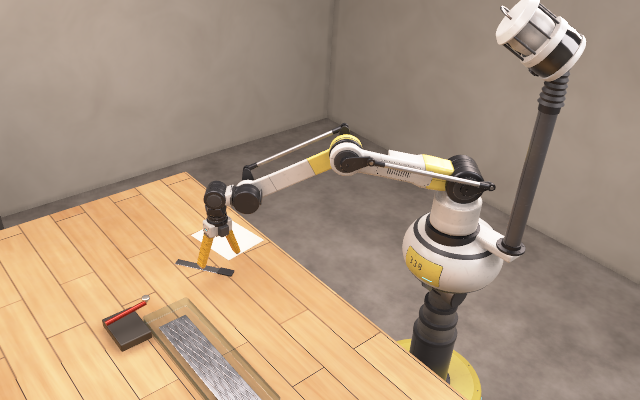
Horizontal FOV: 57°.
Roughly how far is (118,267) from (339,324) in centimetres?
81.8

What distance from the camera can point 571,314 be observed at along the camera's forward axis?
10.252 ft

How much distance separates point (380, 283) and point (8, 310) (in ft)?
6.25

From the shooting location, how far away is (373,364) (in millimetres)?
1785

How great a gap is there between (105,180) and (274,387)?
268.4cm

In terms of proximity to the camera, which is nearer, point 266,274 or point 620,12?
point 266,274

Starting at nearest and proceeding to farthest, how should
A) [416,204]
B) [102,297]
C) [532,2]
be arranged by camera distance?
[532,2] < [102,297] < [416,204]

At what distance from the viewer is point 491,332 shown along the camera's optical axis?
9.778 ft

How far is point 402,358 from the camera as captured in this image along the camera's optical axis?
1.81m

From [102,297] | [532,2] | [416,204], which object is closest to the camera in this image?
[532,2]

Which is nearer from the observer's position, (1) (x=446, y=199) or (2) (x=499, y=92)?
(1) (x=446, y=199)

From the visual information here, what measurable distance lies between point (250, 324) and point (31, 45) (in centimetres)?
231.0

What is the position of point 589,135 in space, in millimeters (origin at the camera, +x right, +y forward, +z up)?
(1508, 3313, 361)

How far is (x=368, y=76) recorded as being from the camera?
452.4 centimetres

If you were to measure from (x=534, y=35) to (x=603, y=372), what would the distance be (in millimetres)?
1980

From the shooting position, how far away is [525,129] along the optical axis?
3615 millimetres

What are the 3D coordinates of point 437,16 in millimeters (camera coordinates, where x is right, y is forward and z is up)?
(765, 3855, 1195)

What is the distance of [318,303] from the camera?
200.1 cm

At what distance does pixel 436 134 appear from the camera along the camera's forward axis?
418.0 centimetres

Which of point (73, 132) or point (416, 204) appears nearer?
point (73, 132)

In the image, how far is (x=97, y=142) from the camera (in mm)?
3787

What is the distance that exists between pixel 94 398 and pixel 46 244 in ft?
2.58

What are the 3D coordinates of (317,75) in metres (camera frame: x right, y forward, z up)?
(-0.020, 4.783, 1.006)
